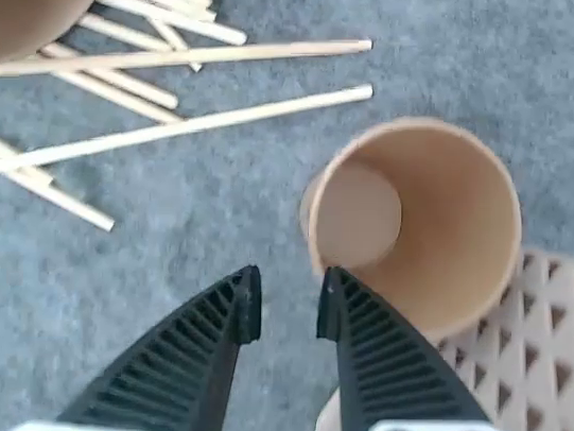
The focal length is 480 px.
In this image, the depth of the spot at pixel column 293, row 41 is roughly 23.3 centimeters.
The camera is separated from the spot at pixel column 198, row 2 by 21.6 centimeters.
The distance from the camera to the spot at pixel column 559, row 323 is 15.3 centimeters.
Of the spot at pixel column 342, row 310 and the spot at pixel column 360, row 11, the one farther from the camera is the spot at pixel column 360, row 11.
